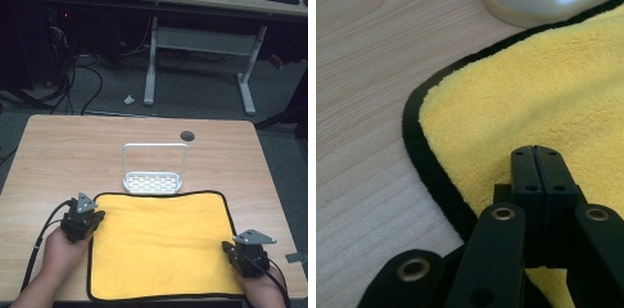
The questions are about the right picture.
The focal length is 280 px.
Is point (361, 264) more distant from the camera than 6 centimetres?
Yes.
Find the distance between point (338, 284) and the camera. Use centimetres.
10.4 centimetres.
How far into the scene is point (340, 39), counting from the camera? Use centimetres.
16.7 centimetres.
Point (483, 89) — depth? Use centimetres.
13.4 centimetres.
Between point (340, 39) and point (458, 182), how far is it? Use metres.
0.118 metres.
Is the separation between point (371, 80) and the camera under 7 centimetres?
No.
